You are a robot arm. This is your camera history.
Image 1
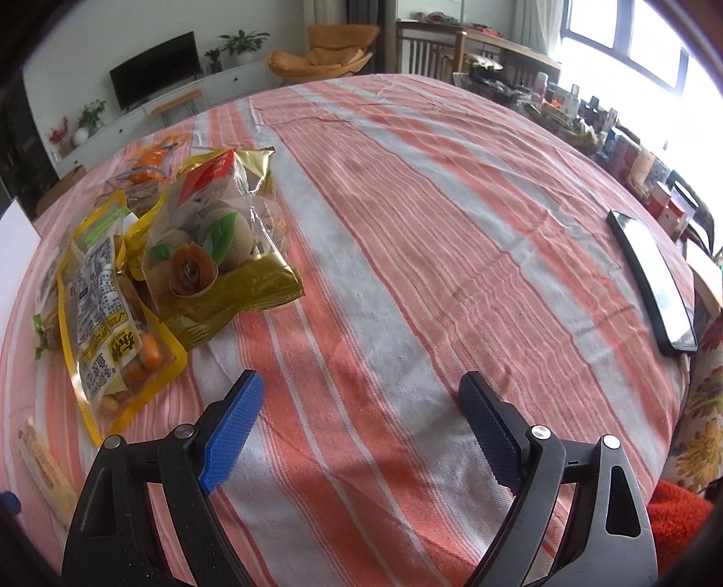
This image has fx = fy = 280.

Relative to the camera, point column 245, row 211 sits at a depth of 4.5 inches.
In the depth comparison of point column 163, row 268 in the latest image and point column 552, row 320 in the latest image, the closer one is point column 163, row 268 in the latest image.
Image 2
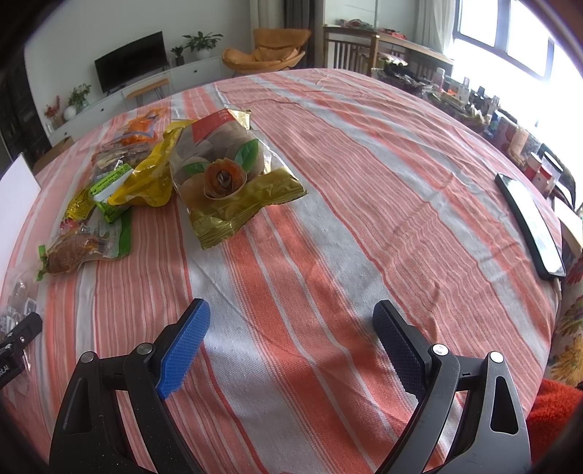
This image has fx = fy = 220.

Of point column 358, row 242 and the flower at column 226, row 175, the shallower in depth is the flower at column 226, row 175.
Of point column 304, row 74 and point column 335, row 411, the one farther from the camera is point column 304, row 74.
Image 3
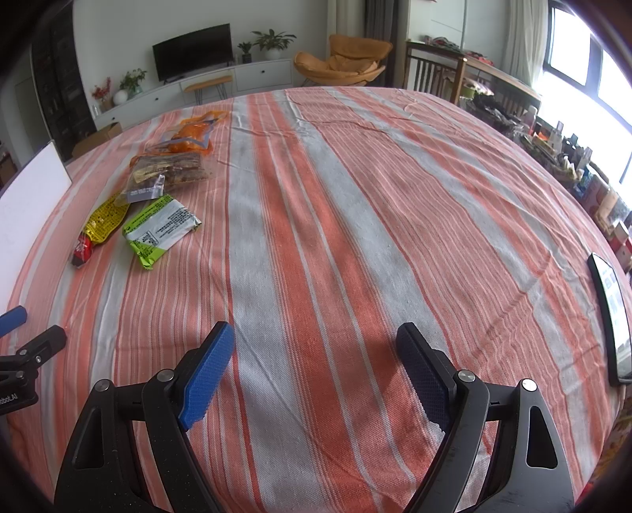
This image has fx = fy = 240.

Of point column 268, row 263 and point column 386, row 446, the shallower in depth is point column 386, row 446.
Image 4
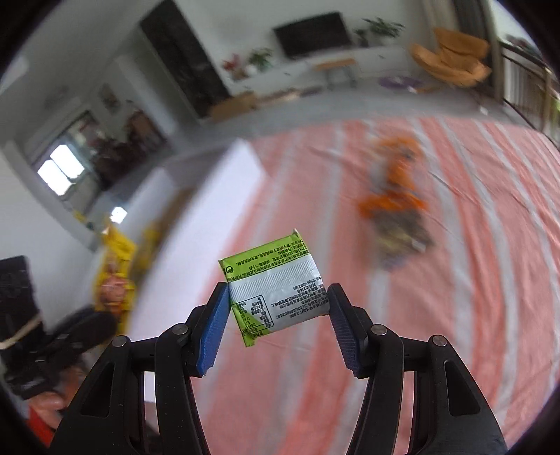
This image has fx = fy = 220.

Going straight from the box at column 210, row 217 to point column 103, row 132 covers 219.4 inches.
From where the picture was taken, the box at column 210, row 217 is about 13.9 inches away.
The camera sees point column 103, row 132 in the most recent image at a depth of 137.3 inches.
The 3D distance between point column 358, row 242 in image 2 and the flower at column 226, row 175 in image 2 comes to 3.9 inches.
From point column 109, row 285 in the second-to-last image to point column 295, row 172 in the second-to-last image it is 7.6 inches.
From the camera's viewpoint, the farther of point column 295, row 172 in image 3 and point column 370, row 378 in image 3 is point column 295, row 172 in image 3.
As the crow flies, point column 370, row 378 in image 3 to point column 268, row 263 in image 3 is 3.7 inches.
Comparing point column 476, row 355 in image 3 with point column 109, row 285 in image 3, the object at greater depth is point column 109, row 285 in image 3.
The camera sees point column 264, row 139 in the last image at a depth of 23.7 inches.
